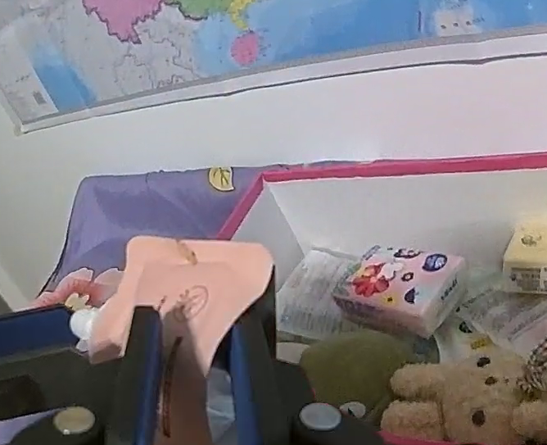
Input: How far off is the pouch at (203,293) from whoever took this picture? A rough figure will do. Tell me briefly.
Output: About 13 centimeters from the camera.
Input: What's the distance between the pouch at (203,293) and the plush bear at (497,388)? A rough figure will do. Tell me briefly.
Output: I get 15 centimeters.
Input: How far away does the spot at (436,185) sit from the point where this was shot? A rough figure will do. Tell me briefly.
Output: Somewhere near 31 centimeters.
